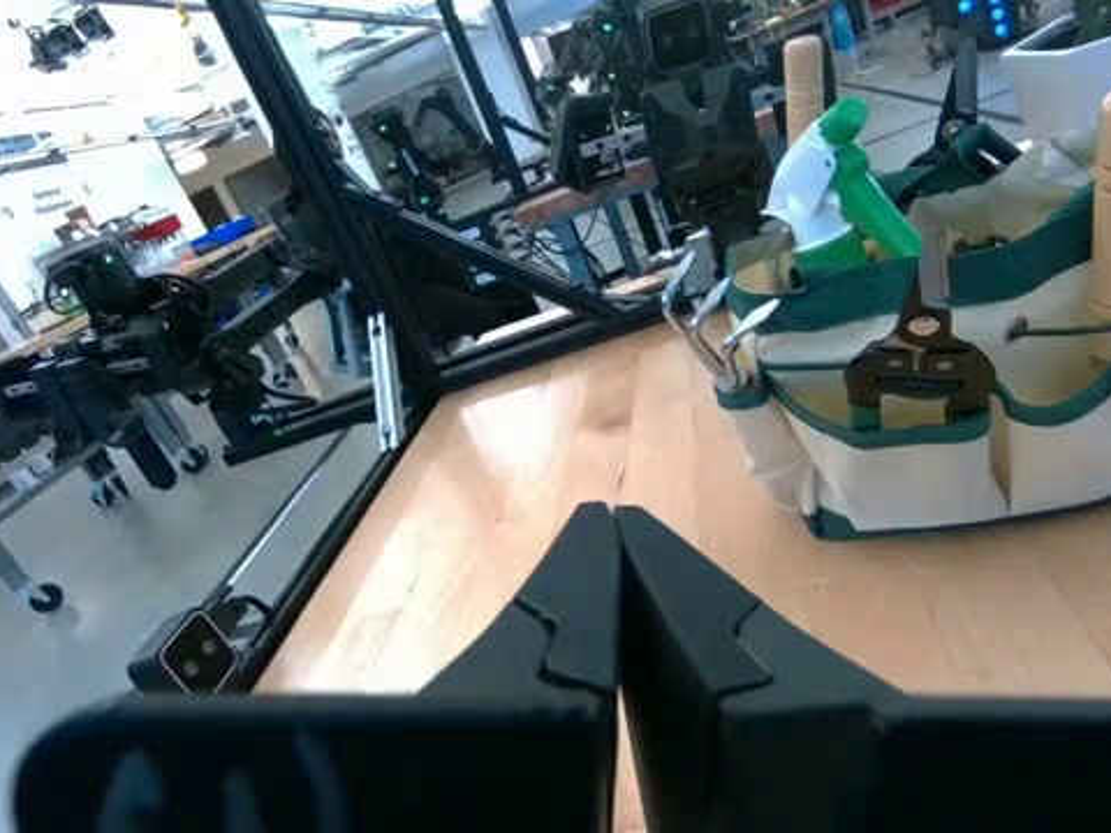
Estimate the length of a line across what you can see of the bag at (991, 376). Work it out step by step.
Actual size ~ 16.4 cm
Edge pixels: (964, 133), (1007, 517)
Size in the image = sqrt((1007 - 964)**2 + (517 - 133)**2) = 386 px
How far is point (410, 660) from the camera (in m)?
0.412
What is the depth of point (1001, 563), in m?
0.306
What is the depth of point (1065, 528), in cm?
30.8
